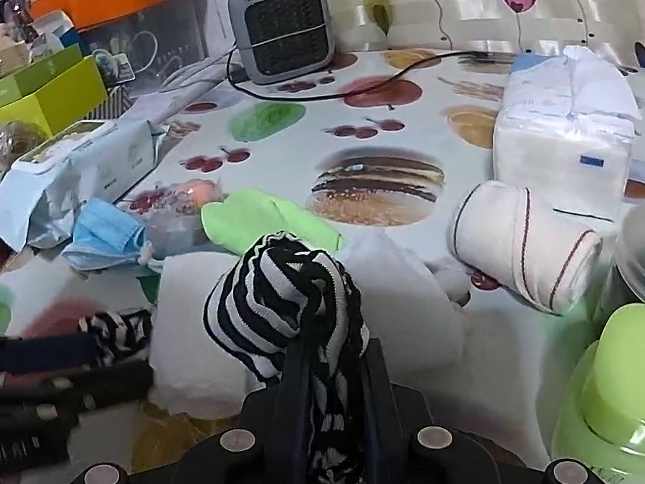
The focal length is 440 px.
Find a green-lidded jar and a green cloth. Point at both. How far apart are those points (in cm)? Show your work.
Green-lidded jar: at (644, 388), depth ≈ 10.0 cm
Green cloth: at (245, 216), depth ≈ 26.1 cm
Gap in the image plane ≈ 15.4 cm
Depth gap = 26.1 − 10.0 = 16.1 cm
Total distance = √(gap in the image plane² + depth gap²) = √(15.4² + 16.1²) = 22.3 cm
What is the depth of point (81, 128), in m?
0.347
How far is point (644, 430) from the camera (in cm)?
9.4
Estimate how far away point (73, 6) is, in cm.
51.9
